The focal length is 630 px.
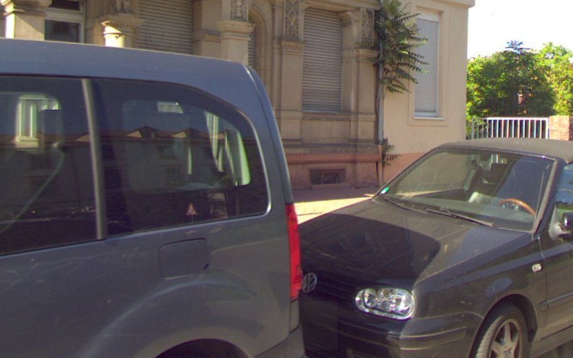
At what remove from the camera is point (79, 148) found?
214 cm

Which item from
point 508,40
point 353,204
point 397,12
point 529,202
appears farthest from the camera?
point 508,40

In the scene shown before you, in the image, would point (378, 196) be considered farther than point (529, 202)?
Yes

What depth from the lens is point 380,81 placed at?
519 inches

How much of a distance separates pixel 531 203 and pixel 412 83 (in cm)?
1001

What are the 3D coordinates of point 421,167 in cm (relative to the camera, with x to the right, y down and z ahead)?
(105, -9, 478)

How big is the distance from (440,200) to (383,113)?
9.17m

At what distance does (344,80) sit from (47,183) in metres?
11.5

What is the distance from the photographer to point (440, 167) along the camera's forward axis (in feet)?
15.4

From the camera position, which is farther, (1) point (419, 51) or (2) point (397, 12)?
(1) point (419, 51)

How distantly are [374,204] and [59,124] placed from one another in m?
2.78

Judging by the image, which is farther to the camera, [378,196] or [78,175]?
[378,196]

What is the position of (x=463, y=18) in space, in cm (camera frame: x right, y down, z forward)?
(430, -373, 1472)

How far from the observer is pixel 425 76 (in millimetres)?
14355

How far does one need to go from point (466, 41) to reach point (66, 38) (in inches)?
538

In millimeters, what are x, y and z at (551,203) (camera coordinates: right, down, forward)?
(1692, 150, 3915)

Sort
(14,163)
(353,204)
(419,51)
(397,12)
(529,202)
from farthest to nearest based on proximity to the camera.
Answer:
(419,51) → (397,12) → (353,204) → (529,202) → (14,163)

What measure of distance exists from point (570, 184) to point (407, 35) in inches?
378

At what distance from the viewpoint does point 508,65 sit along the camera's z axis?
114 feet

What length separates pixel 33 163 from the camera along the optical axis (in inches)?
83.5

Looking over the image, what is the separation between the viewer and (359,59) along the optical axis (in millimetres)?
13003

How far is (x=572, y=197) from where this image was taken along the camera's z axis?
415cm

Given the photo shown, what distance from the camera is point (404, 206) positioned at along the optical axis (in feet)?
14.9
